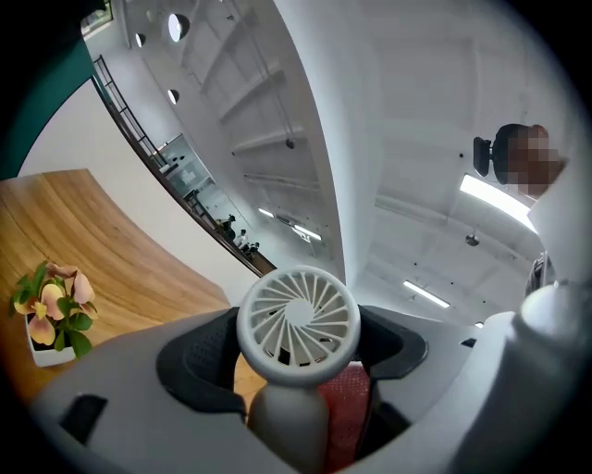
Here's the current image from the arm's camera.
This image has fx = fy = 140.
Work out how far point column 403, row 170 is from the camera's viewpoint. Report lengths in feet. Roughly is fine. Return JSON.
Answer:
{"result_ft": 6}
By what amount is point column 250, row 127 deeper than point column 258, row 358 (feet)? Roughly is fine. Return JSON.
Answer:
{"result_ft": 11}
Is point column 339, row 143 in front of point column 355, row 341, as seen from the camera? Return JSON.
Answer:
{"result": false}
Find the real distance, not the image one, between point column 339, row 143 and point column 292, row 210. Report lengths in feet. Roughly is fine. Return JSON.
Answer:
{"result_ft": 14}
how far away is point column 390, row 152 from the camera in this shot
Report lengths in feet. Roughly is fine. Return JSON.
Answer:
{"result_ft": 6}
